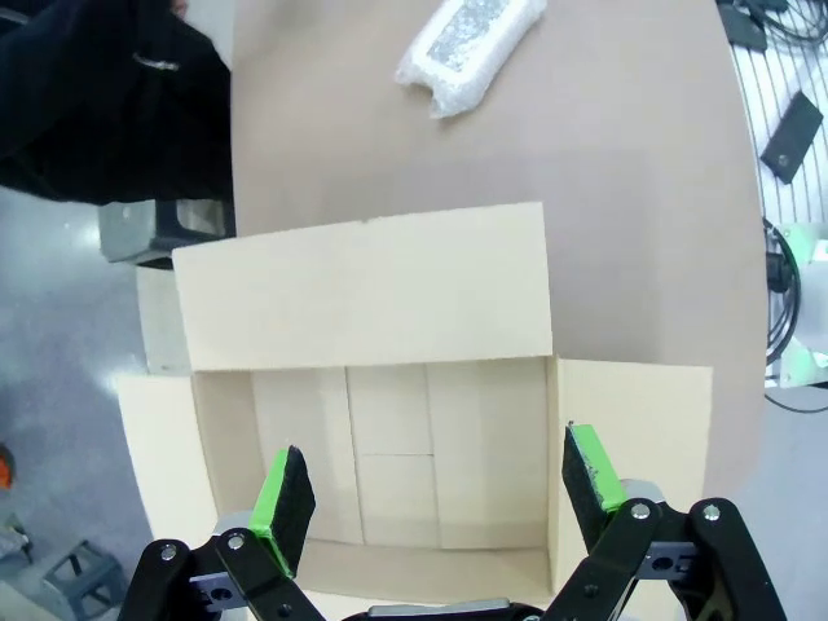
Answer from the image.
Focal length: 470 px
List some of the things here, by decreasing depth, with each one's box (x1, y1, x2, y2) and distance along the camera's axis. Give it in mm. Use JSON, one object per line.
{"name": "gray plastic stool", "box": [43, 541, 127, 621], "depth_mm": 1709}
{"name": "gray plastic stool", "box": [98, 201, 234, 269], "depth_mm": 1148}
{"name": "black cable", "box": [763, 217, 802, 366], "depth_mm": 503}
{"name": "open cardboard box", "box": [119, 204, 712, 618], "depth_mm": 495}
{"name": "bubble wrapped package", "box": [396, 0, 546, 118], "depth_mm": 396}

